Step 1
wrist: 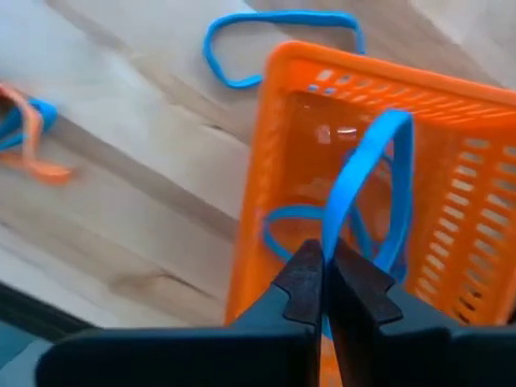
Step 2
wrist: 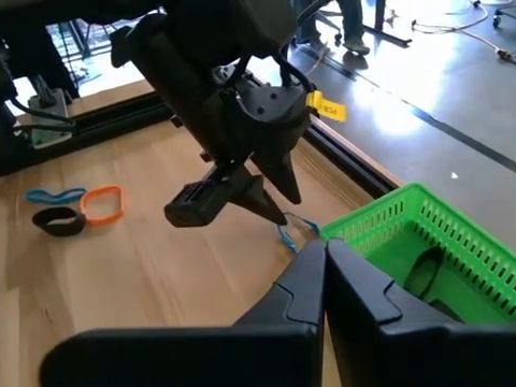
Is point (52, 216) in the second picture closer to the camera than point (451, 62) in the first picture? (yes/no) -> no
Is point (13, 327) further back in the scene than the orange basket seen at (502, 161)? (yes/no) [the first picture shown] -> yes
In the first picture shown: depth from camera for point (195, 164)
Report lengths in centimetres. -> 17.4
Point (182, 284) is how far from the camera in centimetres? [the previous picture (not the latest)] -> 19.4
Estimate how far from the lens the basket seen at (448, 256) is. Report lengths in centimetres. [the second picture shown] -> 30.0
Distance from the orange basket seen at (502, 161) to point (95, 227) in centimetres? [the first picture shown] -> 19.4
